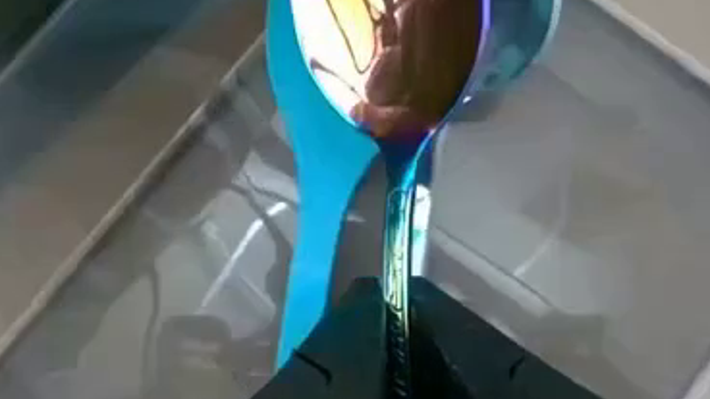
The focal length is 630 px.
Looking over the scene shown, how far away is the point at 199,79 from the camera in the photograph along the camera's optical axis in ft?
0.48

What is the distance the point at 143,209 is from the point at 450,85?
79 mm

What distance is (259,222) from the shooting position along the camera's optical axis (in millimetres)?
142

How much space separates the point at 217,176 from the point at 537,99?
7.6cm

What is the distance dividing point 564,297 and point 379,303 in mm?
61

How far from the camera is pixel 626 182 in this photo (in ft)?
0.46

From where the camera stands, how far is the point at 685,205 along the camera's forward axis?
0.14m

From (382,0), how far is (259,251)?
0.07 metres

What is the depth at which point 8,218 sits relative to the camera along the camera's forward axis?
0.470ft

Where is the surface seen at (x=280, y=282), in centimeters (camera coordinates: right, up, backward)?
(-1.7, -1.9, -13.9)

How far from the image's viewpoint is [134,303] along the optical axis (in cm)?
14.0

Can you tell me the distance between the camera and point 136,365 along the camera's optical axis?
138mm

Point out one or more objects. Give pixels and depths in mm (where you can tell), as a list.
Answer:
- clear bin (633, 261)
- iridescent spoon (386, 18): 102 mm

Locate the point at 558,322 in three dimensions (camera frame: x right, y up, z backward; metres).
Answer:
(0.043, -0.027, -0.136)

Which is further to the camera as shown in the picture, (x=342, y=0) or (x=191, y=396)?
(x=191, y=396)

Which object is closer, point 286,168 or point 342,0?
point 342,0

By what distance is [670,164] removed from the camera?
0.14 m
